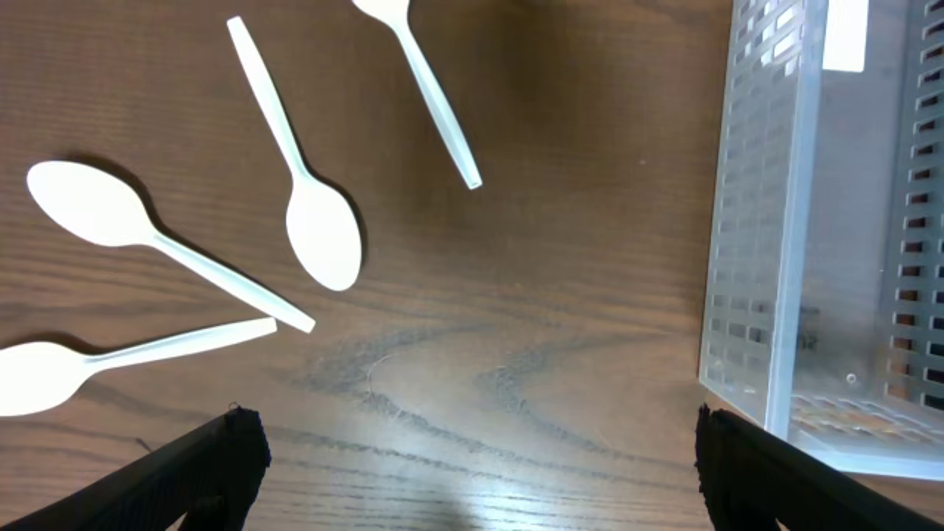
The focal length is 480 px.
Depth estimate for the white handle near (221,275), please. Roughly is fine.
27 cm
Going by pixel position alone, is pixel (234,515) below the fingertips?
yes
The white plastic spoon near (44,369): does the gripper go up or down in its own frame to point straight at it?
down
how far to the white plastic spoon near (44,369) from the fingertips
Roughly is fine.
30 cm
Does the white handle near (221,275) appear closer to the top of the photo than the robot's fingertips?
yes
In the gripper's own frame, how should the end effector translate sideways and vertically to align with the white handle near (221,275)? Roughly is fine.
15 cm to the left; 5 cm down
